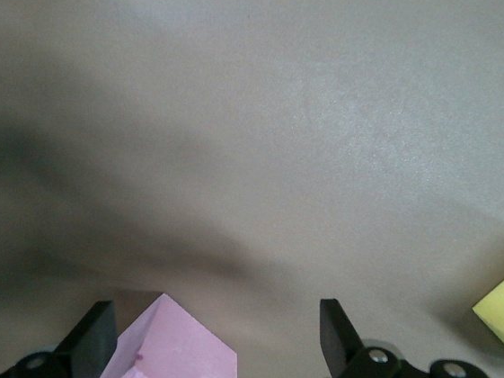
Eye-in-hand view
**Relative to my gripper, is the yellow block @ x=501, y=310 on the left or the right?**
Right.

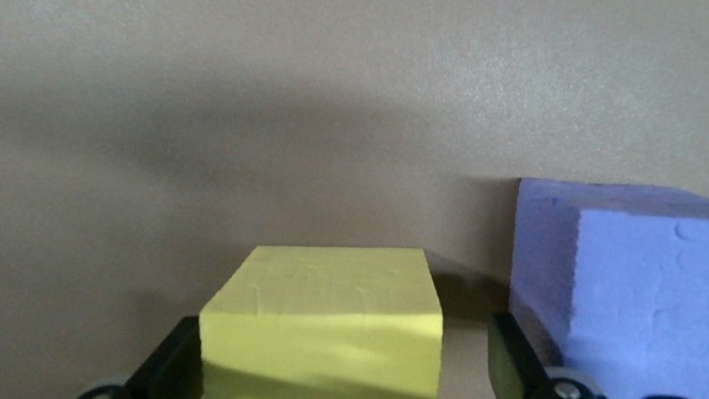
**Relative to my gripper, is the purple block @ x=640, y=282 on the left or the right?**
Right.

